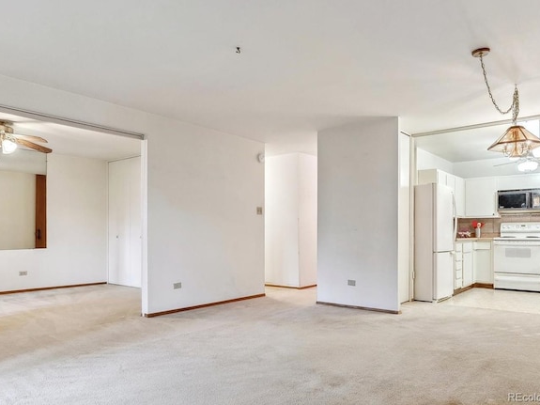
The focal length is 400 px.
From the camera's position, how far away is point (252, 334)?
396cm

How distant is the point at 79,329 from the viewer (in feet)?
13.7

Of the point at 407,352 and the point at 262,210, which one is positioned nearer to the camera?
the point at 407,352

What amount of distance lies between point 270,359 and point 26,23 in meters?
2.96

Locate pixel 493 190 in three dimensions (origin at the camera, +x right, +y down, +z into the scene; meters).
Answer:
(4.06, -0.22, 7.39)

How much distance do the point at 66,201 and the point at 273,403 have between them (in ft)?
21.1

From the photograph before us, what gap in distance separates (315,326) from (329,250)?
1.48 m

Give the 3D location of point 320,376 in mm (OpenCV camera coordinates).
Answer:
(353, 1210, 2821)

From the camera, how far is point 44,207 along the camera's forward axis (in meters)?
7.16

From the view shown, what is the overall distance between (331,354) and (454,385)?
37.5 inches

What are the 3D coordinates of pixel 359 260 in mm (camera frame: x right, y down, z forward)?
(1160, 757, 5275)

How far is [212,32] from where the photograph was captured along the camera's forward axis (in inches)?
111

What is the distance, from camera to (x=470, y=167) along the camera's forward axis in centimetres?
777

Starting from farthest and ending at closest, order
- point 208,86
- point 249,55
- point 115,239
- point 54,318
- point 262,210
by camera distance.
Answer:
point 115,239
point 262,210
point 54,318
point 208,86
point 249,55

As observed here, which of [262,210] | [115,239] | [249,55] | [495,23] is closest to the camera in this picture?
[495,23]

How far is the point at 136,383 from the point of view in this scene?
8.85ft

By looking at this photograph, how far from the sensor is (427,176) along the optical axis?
6.52 m

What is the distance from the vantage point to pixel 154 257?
4825 millimetres

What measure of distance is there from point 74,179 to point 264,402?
6559mm

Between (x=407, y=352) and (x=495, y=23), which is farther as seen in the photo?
(x=407, y=352)

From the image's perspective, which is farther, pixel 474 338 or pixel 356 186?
pixel 356 186

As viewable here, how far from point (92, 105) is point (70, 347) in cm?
242

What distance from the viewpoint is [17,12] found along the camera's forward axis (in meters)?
2.55
